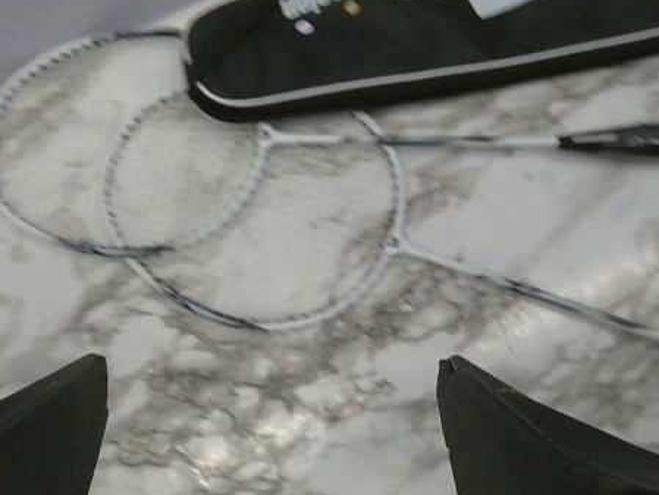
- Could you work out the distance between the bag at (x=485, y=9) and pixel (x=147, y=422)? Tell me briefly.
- Close to 15.7 inches.
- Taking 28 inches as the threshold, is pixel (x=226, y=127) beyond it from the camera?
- Nope
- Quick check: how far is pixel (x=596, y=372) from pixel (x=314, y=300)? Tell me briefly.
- It's about 7.8 inches.
